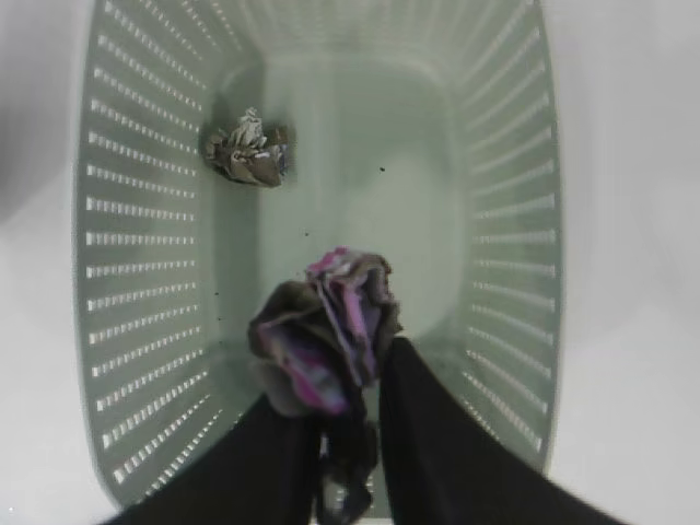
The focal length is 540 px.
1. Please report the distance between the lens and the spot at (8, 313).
Somewhere near 10.7 inches.
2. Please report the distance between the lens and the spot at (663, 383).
Somewhere near 10.1 inches.
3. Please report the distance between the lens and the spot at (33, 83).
Somewhere near 10.7 inches.
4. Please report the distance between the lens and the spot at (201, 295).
Somewhere near 10.2 inches.
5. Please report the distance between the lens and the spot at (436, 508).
Somewhere near 2.4 inches.
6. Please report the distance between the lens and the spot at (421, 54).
Somewhere near 10.2 inches.
